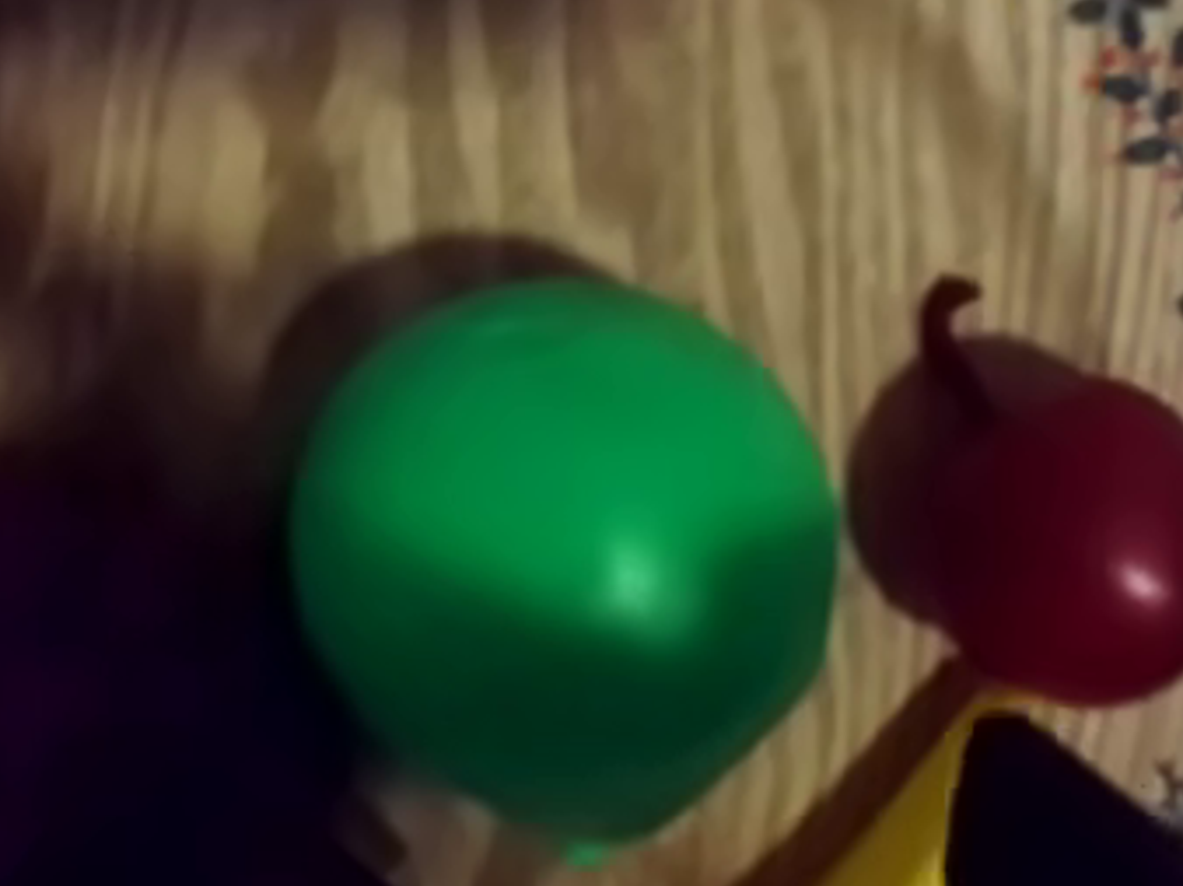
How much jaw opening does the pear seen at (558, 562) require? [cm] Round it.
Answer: 7
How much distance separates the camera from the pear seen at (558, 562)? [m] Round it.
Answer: 0.15
